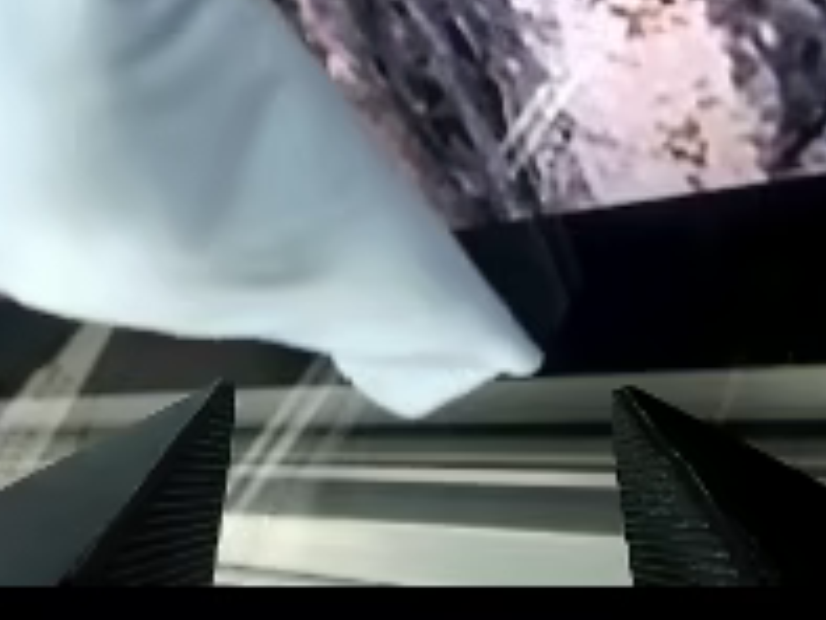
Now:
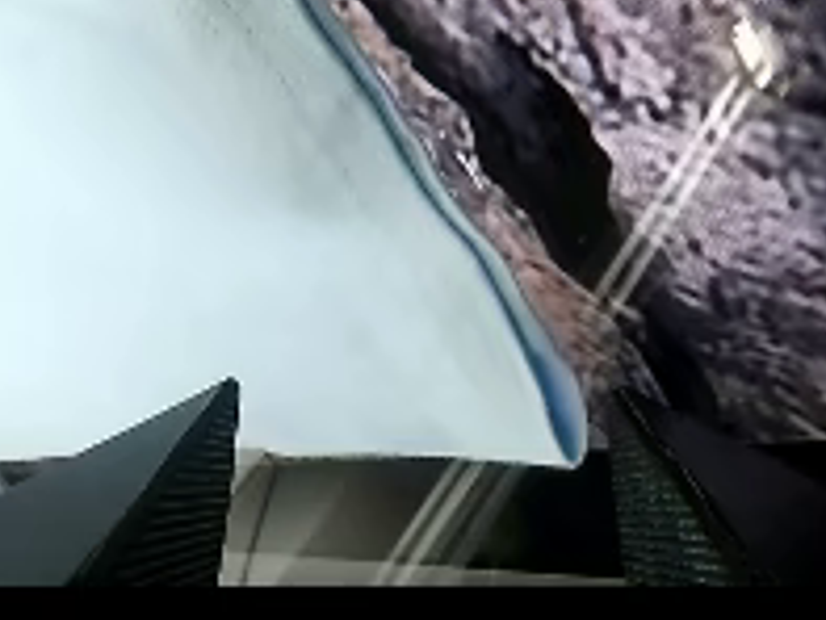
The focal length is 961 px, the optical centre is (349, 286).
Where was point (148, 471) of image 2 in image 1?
on the gripper
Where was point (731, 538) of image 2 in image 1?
on the gripper
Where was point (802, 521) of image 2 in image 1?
on the gripper
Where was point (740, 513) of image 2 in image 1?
on the gripper
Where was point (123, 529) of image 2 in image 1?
on the gripper
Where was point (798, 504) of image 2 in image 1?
on the gripper
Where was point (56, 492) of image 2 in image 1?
on the gripper
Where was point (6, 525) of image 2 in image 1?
on the gripper
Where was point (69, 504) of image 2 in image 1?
on the gripper
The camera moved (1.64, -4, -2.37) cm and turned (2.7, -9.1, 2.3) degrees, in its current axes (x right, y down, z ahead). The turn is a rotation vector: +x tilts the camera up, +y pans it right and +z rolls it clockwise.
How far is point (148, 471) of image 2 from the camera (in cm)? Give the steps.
In image 1: it moves with the camera, so can't triangulate
Depth ≈ 13.7 cm
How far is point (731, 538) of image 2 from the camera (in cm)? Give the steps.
In image 1: it moves with the camera, so can't triangulate
Depth ≈ 13.3 cm
